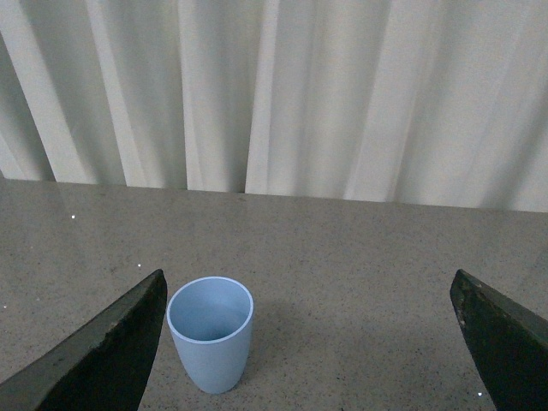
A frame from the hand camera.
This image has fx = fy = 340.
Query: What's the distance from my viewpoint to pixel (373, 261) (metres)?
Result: 0.527 metres
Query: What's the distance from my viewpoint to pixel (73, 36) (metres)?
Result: 0.579 metres
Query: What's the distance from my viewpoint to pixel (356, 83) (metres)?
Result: 0.572 metres
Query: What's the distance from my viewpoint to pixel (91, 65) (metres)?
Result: 0.602 metres
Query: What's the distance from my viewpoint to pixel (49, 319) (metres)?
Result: 0.422 metres
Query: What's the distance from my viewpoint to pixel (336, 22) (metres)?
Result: 0.523 metres
